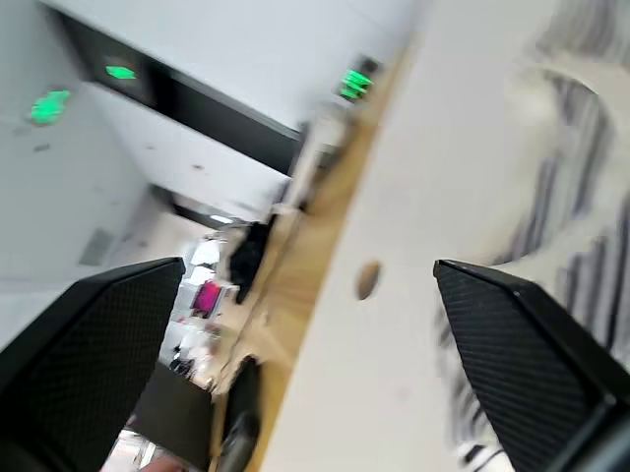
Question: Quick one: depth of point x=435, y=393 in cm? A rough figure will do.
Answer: 18 centimetres

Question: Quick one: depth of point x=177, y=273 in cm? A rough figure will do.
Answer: 9 centimetres

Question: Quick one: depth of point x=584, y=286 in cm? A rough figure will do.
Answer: 14 centimetres

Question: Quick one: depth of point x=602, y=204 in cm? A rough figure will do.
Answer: 14 centimetres

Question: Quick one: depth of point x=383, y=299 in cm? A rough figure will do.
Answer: 28 centimetres

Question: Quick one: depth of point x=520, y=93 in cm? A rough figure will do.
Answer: 22 centimetres

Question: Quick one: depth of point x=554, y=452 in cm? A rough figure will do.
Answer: 5 centimetres

